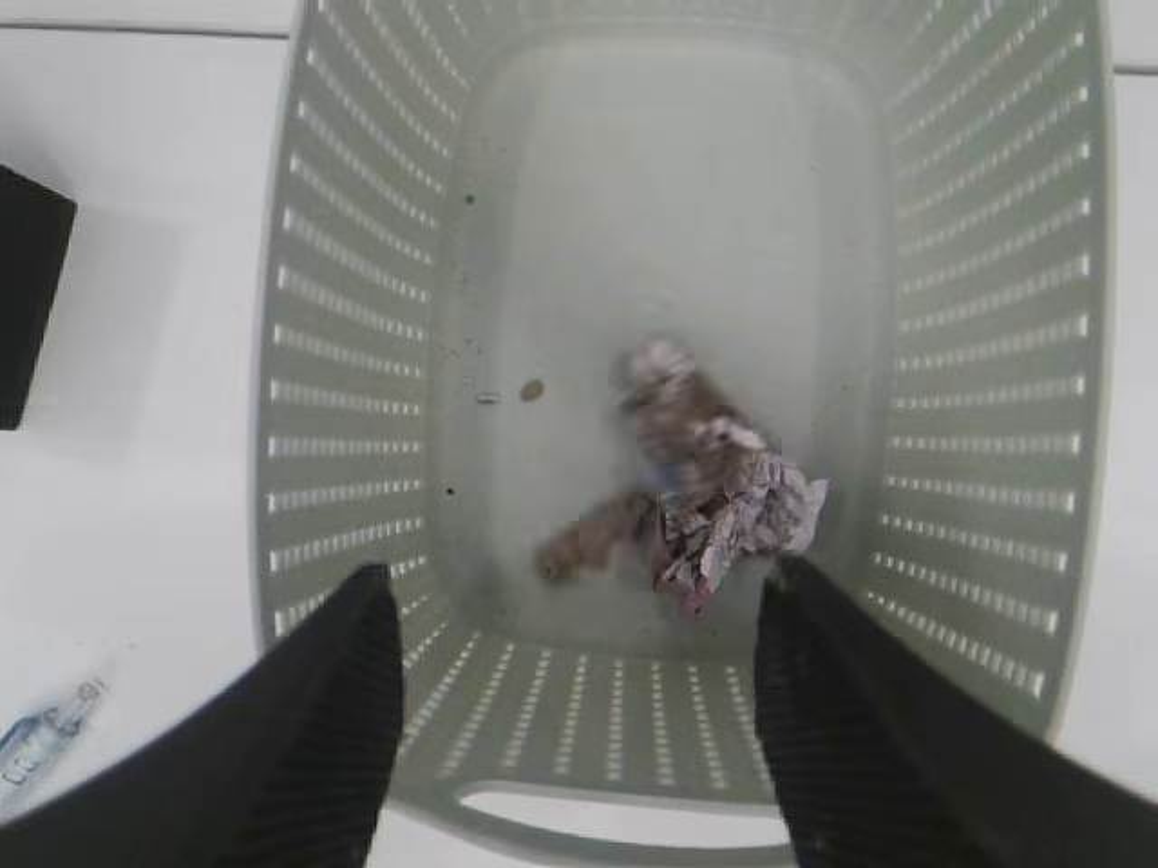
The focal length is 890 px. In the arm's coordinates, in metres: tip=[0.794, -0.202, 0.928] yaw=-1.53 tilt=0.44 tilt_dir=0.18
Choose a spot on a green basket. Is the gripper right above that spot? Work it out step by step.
Green basket: at (364, 362)
Going straight down, the gripper lands at: (595, 493)
Error right in the picture ≈ -0.056 m
Error up in the picture ≈ 0.035 m
Picture right, in the arm's axes = (cos(yaw), sin(yaw)) = (cos(-1.53), sin(-1.53)) = (0.041, -0.999)
Picture up, in the arm's axes = (-sin(yaw), cos(yaw)) = (0.999, 0.041)
Move = error right × picture right + error up × picture up = -0.056 × (0.041, -0.999) + 0.035 × (0.999, 0.041) = (0.033, 0.057) m
Target = tip + move = (0.794, -0.202) + (0.033, 0.057) = (0.827, -0.145) m
Distance to move = √(0.033² + 0.057²) = 0.066 m
Lined up (within 0.02 m)? 0.066 ≥ 0.02, so no
